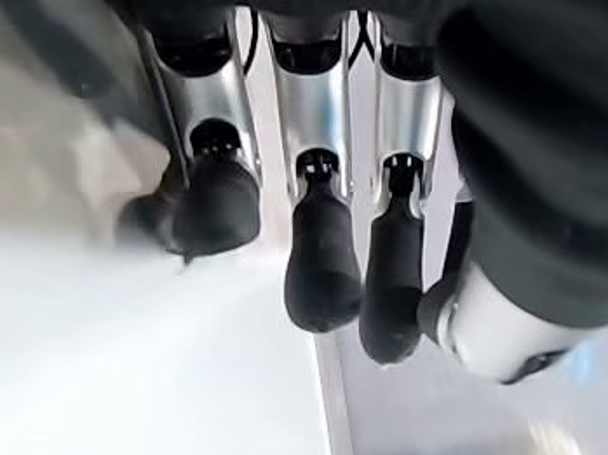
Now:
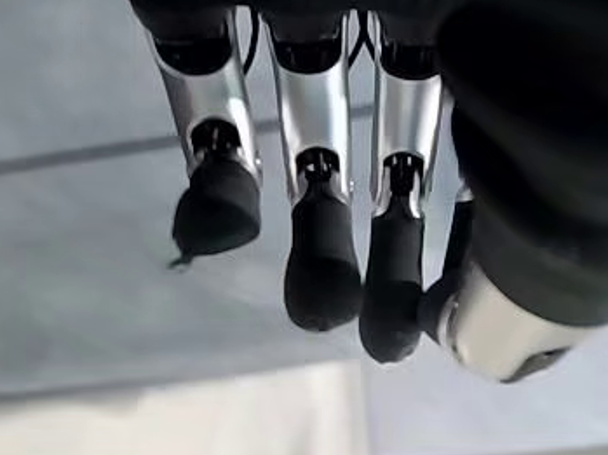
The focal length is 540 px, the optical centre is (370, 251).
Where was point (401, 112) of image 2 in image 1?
moved
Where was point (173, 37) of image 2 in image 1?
on the gripper
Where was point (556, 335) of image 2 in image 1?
on the gripper
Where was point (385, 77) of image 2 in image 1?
on the gripper
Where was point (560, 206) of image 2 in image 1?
on the gripper
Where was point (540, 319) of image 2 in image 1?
on the gripper
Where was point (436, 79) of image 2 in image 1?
on the gripper
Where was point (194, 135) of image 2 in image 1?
on the gripper
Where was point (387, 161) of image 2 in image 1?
on the gripper
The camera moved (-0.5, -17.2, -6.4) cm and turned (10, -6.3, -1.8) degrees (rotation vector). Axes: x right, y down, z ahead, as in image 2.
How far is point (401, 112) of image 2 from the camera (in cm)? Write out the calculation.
In image 1: it moved, so can't triangulate
Depth by eye ≈ 13.3 cm
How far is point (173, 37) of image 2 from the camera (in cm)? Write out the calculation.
In image 1: it moves with the camera, so can't triangulate
Depth by eye ≈ 11.3 cm
